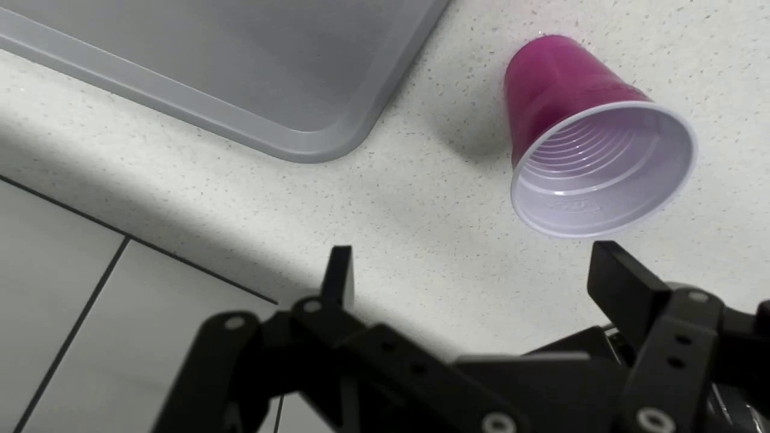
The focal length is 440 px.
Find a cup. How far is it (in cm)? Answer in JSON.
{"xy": [605, 146], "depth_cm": 27.4}
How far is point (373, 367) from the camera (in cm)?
8.4
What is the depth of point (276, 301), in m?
0.517
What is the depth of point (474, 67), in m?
0.312
